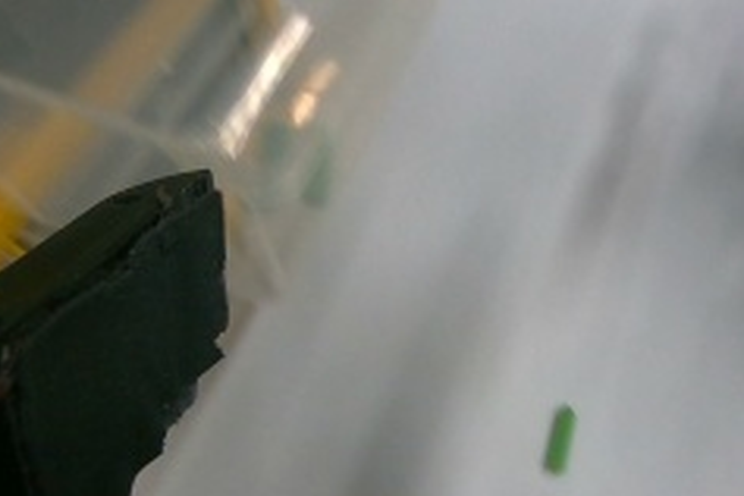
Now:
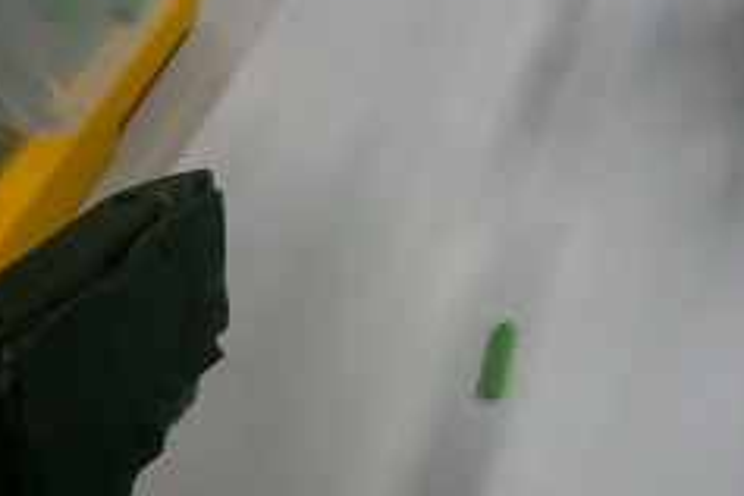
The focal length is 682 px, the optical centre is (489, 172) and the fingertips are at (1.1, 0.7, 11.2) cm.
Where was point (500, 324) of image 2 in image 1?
[562, 407]
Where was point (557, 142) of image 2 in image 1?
[613, 241]
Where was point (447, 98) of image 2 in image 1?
[519, 198]
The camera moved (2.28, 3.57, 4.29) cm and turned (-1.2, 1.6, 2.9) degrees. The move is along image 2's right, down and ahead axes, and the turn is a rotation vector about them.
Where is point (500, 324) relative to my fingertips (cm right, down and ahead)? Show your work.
Same point in image 1: (562, 407)
Lens distortion: small
Corrected for the turn = (562, 407) rotated by (1.2, -1.6, -2.9) degrees = (554, 387)
Parallax in y = 387 - 324 = 63 px
Pixels from centre = 387 - 172 = 215 px
Depth = (focal length · move down - pixels from centre · move ahead) / parallax = (682 · 3.57 - 215 · 4.29) / 63 = (2434.74 - 922.35) / 63 = 1512.39 / 63 = 24.0 cm
Right of the camera = (x - centre x) · depth / focal length = (500 - 489) · 24.0 / 682 = 0.4 cm
Down from the camera = (y - centre y) · depth / focal length = (324 - 172) · 24.0 / 682 = 5.3 cm
Offset = (right, down, depth) - fingertips = (0.4, 5.3, 24.0) - (1.1, 0.7, 11.2) = (-0.7, 4.6, 12.8) cm
Would the fingertips close on that exact spot? no
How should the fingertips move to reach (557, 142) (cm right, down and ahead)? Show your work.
Same point in image 1: (613, 241)
Lens distortion: small
Corrected for the turn = (613, 241) rotated by (1.2, -1.6, -2.9) degrees = (596, 220)
Parallax in y = 220 - 142 = 78 px
Pixels from centre = 220 - 172 = 48 px
Depth = (focal length · move down - pixels from centre · move ahead) / parallax = (682 · 3.57 - 48 · 4.29) / 78 = (2434.74 - 205.92) / 78 = 2228.82 / 78 = 28.6 cm
Right of the camera = (x - centre x) · depth / focal length = (557 - 489) · 28.6 / 682 = 2.9 cm
Down from the camera = (y - centre y) · depth / focal length = (142 - 172) · 28.6 / 682 = -1.3 cm
Offset = (right, down, depth) - fingertips = (2.9, -1.3, 28.6) - (1.1, 0.7, 11.2) = (1.8, -2.0, 17.4) cm
Would the fingertips close on that exact spot? no
